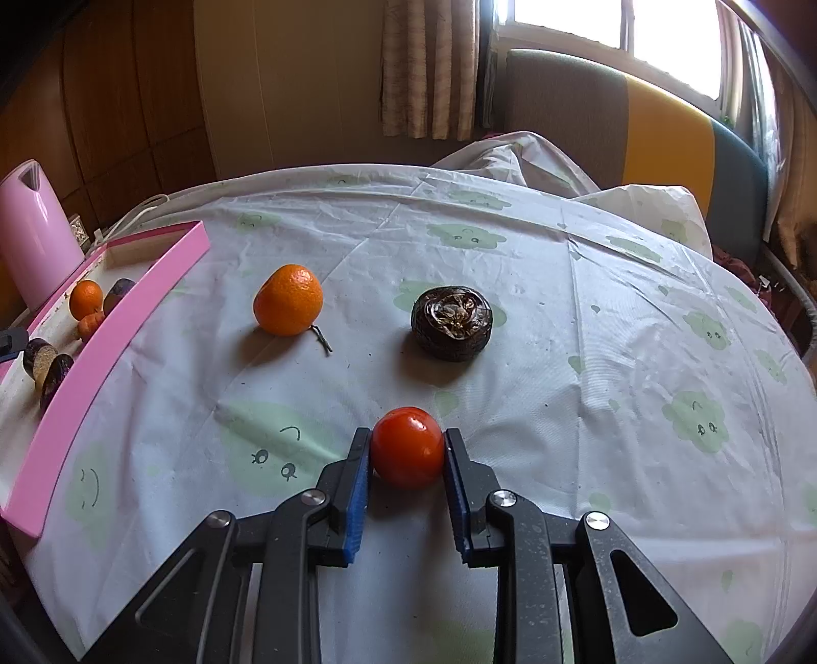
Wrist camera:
Q: If the dark round fruit at (452, 323) and the tangerine at (287, 300) were packed into a tray keeping their left-to-right order from the photo, which end would the tangerine at (287, 300) go in, right or left?
A: Left.
Q: Starting a slow downward pan at the top of the picture, which would a viewer see before the other: the dark round fruit at (452, 323) or the red tomato at (407, 447)?
A: The dark round fruit.
Q: Leaving out the nearer of the tangerine at (287, 300) and the red tomato at (407, 447) to the camera, is the red tomato at (407, 447) the one left?
A: No.
Q: If the gripper traveled in a straight line from the camera to each object, which trip would be longer, the tangerine at (287, 300) or the red tomato at (407, 447)?
A: The tangerine.
Q: If you widened the canvas to add room next to the dark round fruit at (452, 323) on the side away from the tangerine at (287, 300), which edge would you extend, right or left?
A: Right.
